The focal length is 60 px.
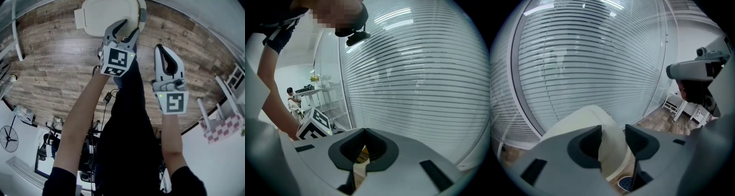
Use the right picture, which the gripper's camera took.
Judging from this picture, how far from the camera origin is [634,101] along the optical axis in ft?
1.599

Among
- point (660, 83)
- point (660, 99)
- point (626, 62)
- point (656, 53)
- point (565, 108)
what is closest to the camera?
point (565, 108)

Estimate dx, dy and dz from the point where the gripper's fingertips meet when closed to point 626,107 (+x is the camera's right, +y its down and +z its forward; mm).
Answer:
(102, 20, 352)

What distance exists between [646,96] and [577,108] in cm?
63.9

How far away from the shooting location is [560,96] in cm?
19.5

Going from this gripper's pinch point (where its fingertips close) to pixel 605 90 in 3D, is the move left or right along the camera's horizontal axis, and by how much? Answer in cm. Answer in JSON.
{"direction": "left", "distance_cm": 4.3}

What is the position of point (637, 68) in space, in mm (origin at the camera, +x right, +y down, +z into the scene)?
(160, -189, 332)

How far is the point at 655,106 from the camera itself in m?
1.046

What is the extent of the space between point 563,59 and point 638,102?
613 mm

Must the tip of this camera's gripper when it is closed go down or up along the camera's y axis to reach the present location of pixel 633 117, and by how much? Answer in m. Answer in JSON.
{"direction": "down", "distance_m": 0.193}

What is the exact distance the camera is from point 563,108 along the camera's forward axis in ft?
0.727

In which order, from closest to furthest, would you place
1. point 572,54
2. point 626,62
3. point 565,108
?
point 572,54
point 565,108
point 626,62

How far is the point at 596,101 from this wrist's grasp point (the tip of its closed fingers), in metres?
0.210

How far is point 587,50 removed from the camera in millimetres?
170

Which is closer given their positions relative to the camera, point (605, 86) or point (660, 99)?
point (605, 86)

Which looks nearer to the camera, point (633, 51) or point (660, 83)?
point (633, 51)

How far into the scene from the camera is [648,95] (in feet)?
1.958

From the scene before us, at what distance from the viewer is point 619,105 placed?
413 millimetres

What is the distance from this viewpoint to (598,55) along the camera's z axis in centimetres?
20.0

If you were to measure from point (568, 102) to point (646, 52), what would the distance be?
1.772 feet

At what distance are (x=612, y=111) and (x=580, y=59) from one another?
35.0cm

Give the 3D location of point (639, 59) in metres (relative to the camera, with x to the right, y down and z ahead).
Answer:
(0.171, -0.245, 0.304)

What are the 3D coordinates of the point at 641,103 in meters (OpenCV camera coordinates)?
(0.306, 0.056, 0.587)

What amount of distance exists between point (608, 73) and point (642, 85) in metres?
0.321

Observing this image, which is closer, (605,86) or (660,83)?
(605,86)

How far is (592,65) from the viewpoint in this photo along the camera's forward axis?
0.208 metres

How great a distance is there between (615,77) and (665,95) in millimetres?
1633
